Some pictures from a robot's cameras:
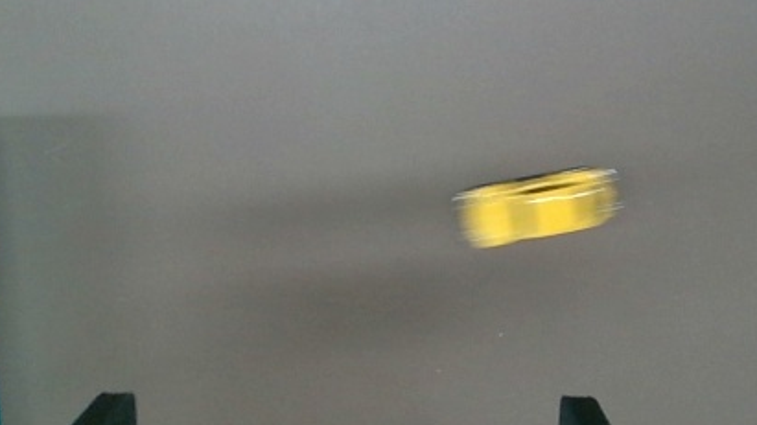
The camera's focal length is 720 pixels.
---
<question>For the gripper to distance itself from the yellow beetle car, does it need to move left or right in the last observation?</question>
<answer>left</answer>
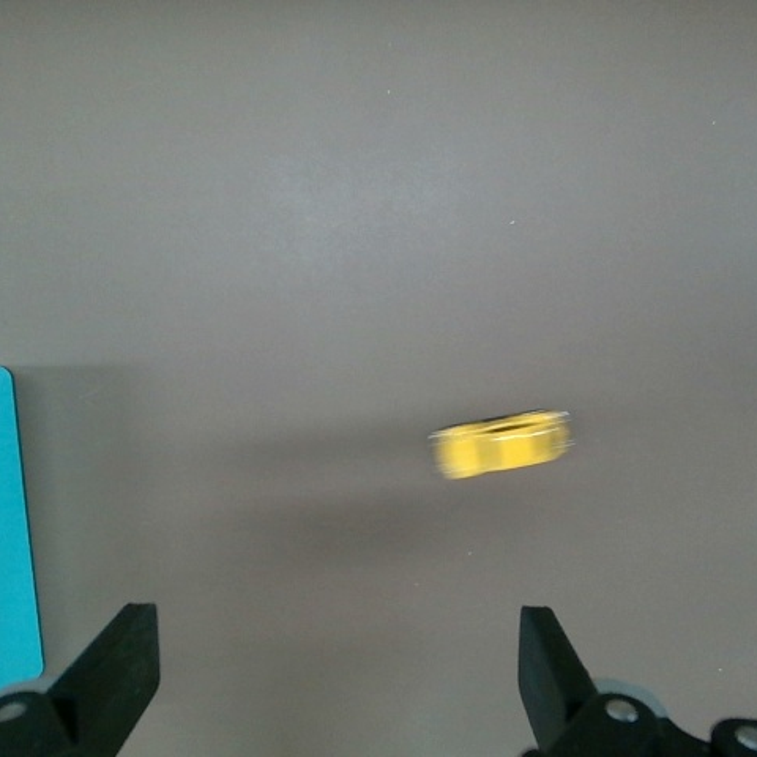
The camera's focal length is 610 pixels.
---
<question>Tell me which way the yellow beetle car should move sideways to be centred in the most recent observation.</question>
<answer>left</answer>
